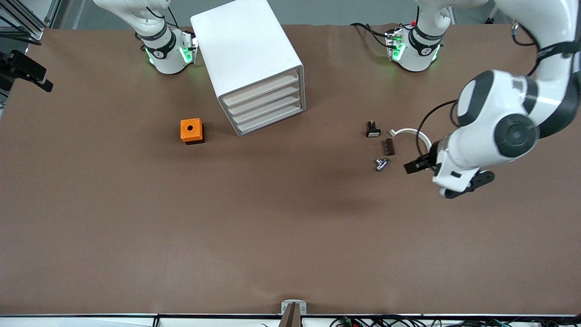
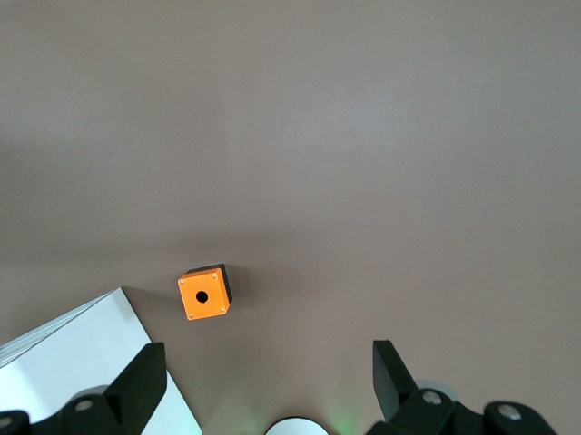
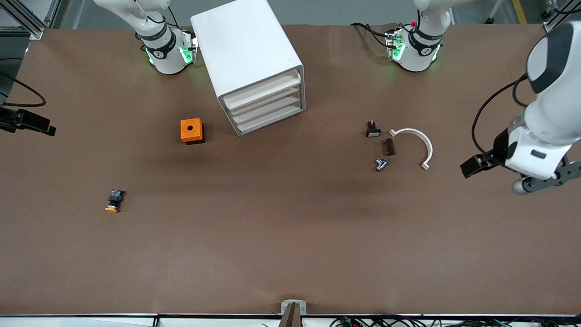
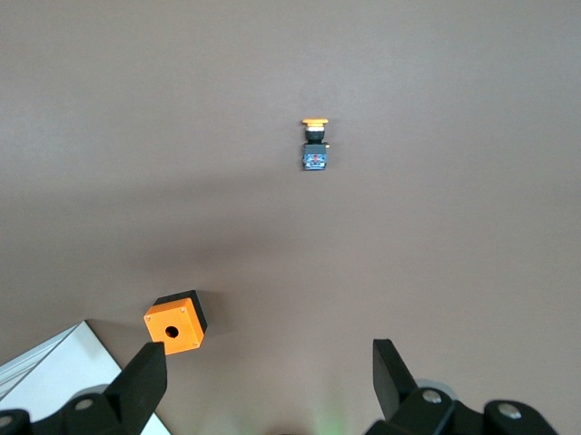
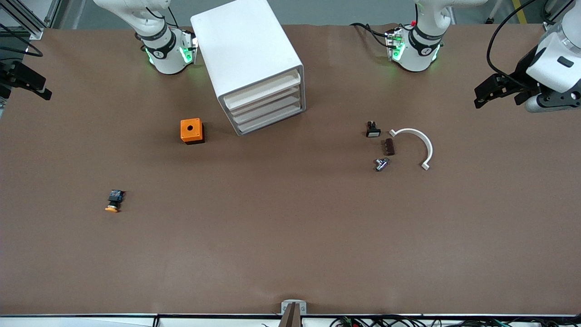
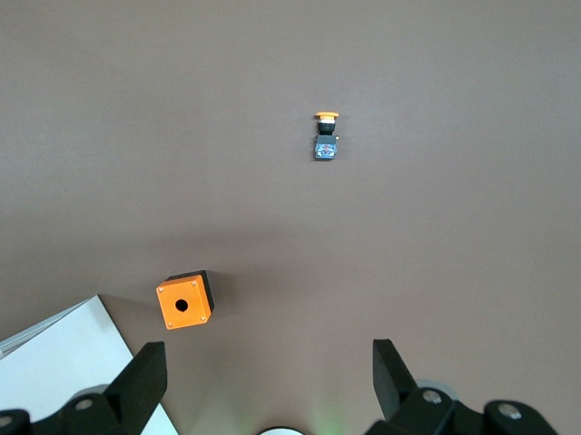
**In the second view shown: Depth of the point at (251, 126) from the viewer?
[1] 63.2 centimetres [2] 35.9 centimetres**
1

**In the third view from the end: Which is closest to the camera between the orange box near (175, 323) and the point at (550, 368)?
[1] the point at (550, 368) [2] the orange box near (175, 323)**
2

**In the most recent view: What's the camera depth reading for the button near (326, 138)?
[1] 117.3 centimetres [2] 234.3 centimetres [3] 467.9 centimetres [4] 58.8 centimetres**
4

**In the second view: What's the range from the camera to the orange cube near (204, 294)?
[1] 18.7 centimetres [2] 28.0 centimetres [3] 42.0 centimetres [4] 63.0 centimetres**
4

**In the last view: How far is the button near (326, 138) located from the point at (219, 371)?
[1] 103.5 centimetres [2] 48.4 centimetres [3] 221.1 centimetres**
2

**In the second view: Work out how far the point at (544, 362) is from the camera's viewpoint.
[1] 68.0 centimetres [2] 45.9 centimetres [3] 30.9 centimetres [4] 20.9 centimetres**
1

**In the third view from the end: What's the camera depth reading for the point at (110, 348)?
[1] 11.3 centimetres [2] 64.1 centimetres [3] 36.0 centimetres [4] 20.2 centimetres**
2

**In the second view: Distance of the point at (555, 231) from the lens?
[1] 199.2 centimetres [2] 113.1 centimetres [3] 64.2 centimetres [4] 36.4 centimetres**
3

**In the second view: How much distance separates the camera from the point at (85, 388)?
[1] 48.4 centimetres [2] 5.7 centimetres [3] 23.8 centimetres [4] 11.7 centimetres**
1

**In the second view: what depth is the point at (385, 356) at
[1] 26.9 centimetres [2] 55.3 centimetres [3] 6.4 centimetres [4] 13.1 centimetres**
4

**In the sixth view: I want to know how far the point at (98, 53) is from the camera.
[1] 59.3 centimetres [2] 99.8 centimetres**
1

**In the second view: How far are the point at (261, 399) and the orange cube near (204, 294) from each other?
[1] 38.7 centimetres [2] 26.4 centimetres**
2

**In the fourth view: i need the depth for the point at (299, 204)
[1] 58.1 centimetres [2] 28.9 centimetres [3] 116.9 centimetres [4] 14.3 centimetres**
1

